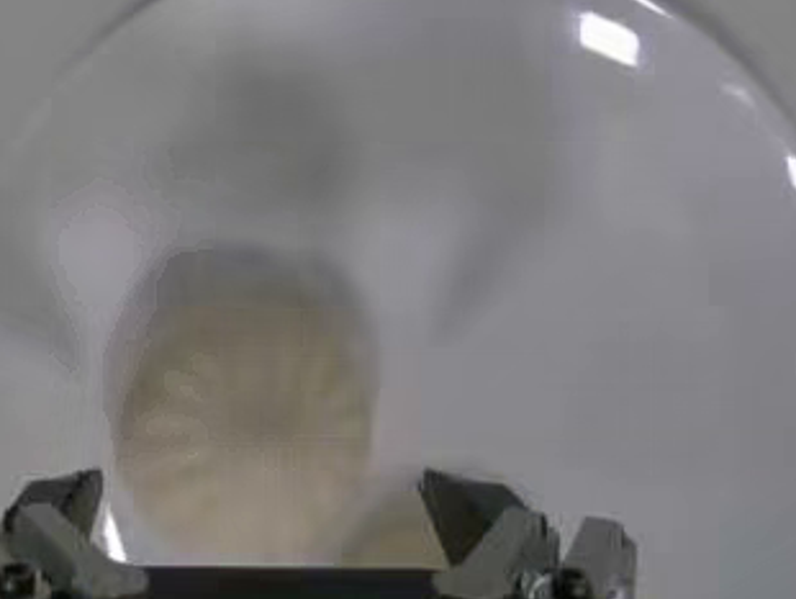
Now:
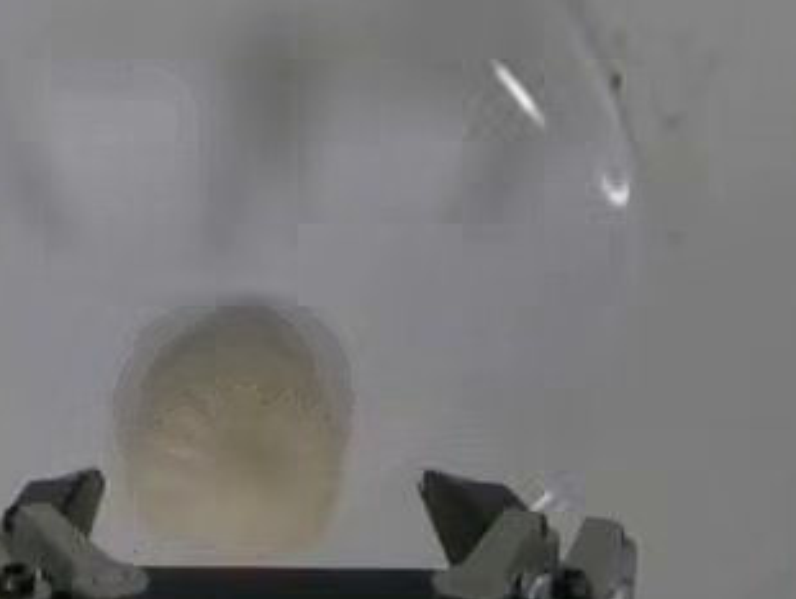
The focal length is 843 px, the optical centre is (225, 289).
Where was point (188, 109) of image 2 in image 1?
[370, 261]
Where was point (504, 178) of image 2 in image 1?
[723, 315]
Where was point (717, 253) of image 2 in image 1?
out of view
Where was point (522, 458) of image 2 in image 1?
out of view
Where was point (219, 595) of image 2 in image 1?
on the gripper
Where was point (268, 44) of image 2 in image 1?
[456, 183]
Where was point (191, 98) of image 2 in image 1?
[372, 249]
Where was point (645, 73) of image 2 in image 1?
out of view
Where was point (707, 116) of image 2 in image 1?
out of view
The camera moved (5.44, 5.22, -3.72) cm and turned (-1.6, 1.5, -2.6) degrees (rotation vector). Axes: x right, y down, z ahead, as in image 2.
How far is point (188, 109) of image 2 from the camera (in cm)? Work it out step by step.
In image 1: (370, 261)
Lens distortion: small
Without the rotation = (370, 261) rotated by (1.6, -1.5, 2.6) degrees = (349, 244)
Shift in x = 349 − 188 = 161 px
Pixels from centre = 349 − 225 = 124 px
Depth = (focal length × move right − pixels from centre × move ahead) / shift = (843 × 5.44 − 124 × (-3.72)) / 161 = (4585.92 − (-461.28)) / 161 = 5047.2 / 161 = 31.3 cm
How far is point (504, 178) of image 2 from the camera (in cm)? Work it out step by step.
In image 1: (723, 315)
Lens distortion: small
Without the rotation = (723, 315) rotated by (1.6, -1.5, 2.6) degrees = (692, 313)
Shift in x = 692 − 504 = 188 px
Pixels from centre = 692 − 225 = 467 px
Depth = (focal length × move right − pixels from centre × move ahead) / shift = (843 × 5.44 − 467 × (-3.72)) / 188 = (4585.92 − (-1737.24)) / 188 = 6323.16 / 188 = 33.6 cm
